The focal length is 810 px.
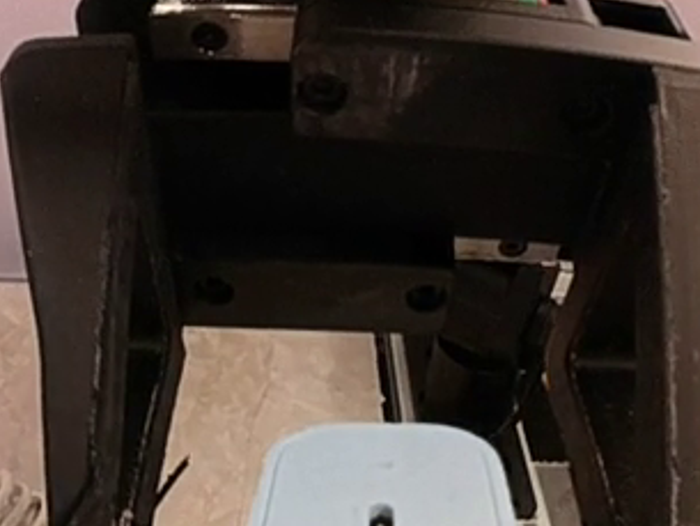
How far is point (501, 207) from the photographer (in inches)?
5.16

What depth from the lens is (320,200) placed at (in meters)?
0.133

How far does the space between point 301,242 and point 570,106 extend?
5.1cm

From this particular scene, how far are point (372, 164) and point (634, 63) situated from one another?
1.71 inches

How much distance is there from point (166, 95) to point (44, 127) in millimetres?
23

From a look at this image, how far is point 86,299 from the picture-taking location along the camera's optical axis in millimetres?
97

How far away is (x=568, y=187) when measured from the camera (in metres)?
0.127

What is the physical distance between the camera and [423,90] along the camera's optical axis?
11.1cm

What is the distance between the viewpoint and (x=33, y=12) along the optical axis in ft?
1.966

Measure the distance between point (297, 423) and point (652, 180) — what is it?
18.46 inches

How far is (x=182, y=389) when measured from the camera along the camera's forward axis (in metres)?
0.564

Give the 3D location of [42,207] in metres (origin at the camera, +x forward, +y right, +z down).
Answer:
(0.101, -0.040, -0.008)

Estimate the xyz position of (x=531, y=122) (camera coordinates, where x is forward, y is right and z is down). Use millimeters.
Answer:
(114, 26, -20)

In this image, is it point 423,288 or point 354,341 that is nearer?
point 423,288

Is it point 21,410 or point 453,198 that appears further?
point 21,410

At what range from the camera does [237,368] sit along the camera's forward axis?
58.9 centimetres

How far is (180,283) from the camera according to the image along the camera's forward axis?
0.456 feet

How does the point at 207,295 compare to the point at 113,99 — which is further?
the point at 207,295

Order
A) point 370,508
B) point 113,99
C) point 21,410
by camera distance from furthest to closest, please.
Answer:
point 21,410 > point 113,99 > point 370,508

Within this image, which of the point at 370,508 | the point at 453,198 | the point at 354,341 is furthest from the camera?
the point at 354,341

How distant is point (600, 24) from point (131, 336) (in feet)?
0.288

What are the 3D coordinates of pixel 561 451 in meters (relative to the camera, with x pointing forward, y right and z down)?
(0.549, 0.150, 0.131)
